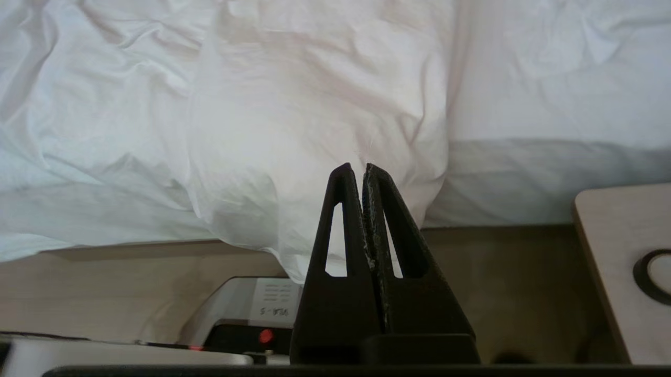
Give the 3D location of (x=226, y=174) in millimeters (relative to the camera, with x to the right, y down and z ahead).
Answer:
(-136, -19, 417)

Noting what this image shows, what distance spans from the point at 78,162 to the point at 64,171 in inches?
2.56

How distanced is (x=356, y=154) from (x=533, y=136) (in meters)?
0.234

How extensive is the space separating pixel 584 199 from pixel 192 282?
1017 mm

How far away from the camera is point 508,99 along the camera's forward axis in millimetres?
435

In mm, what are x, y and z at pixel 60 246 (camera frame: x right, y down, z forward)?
(-679, 138, 826)

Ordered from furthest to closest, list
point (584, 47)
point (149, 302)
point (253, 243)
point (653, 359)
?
point (149, 302), point (253, 243), point (584, 47), point (653, 359)

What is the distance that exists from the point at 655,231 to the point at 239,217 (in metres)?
0.501

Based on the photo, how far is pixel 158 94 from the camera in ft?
1.707

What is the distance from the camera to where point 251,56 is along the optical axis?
45.0cm

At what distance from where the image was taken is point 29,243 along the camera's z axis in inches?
33.26

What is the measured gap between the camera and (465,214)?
58.4 centimetres

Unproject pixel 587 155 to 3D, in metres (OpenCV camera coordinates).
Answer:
(0.317, -0.044, 0.426)

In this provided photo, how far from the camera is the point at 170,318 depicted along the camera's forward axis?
102.1 cm

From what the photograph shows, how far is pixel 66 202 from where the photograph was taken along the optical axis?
679 millimetres

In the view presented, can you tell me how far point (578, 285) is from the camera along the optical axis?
795 mm

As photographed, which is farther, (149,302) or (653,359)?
(149,302)

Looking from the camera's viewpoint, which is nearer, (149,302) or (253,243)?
(253,243)

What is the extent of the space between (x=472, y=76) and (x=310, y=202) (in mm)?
285

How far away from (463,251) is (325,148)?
2.138 feet

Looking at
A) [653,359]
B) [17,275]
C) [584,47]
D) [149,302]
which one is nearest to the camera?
[653,359]

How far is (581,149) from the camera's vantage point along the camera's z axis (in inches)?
16.59
